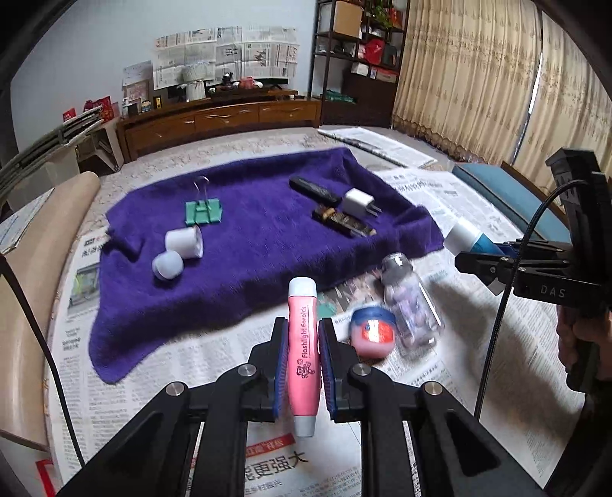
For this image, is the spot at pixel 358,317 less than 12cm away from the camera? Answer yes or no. no
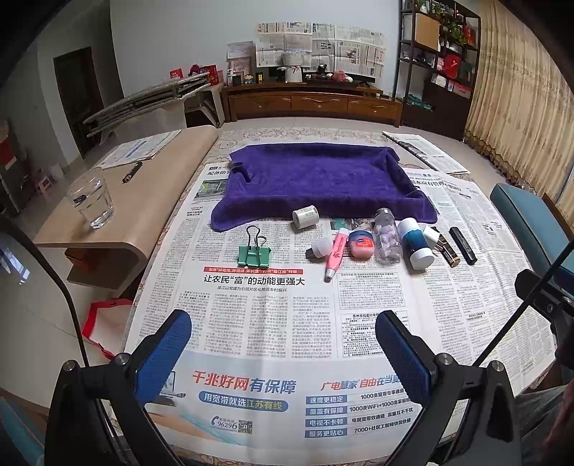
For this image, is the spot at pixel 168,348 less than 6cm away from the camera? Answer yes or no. no
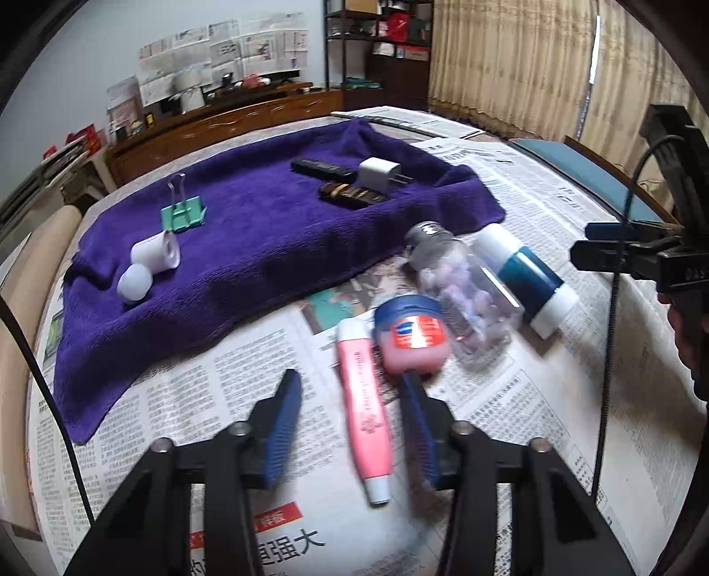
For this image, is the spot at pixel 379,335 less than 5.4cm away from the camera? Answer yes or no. no
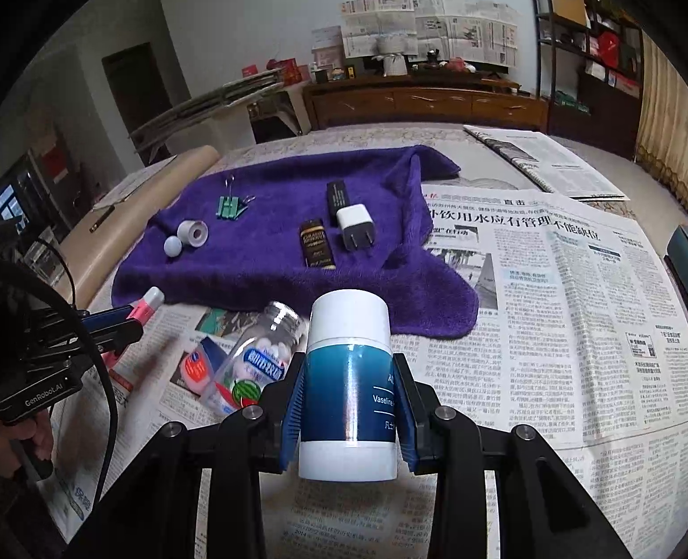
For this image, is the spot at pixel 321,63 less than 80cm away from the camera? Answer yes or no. no
